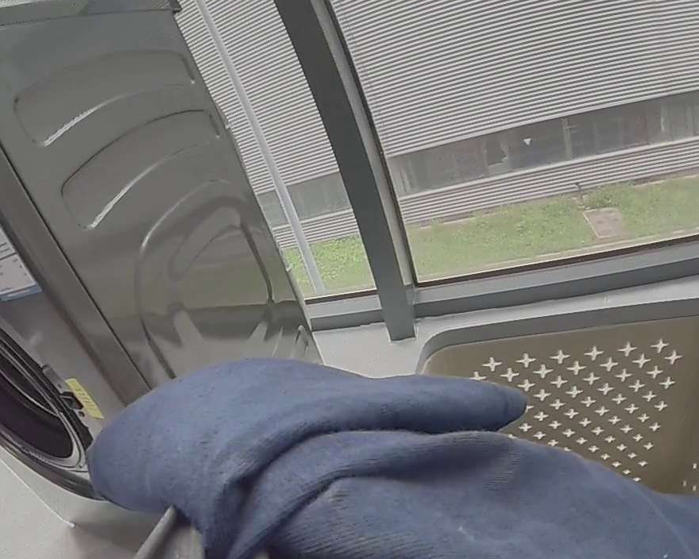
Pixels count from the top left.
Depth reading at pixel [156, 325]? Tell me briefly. Maybe 13.9 inches.
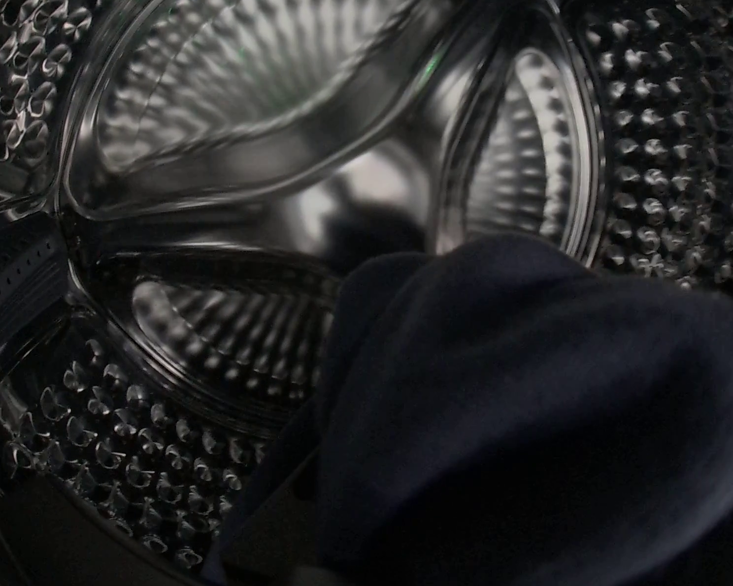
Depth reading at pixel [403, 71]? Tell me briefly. Maybe 4.6 inches.
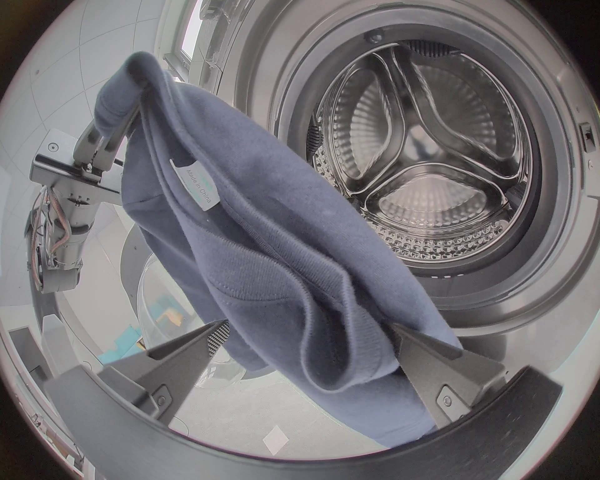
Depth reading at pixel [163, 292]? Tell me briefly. Maybe 10.1 inches.
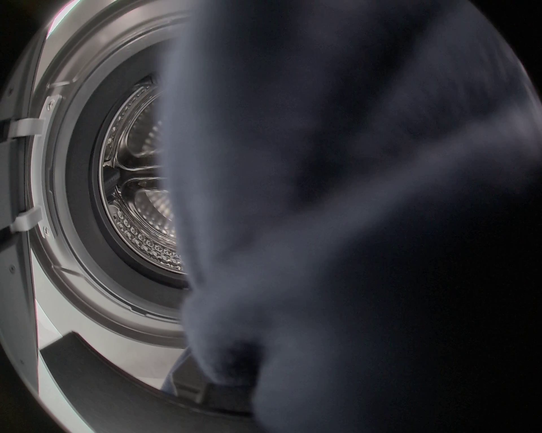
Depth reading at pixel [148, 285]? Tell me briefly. Maybe 5.3 inches.
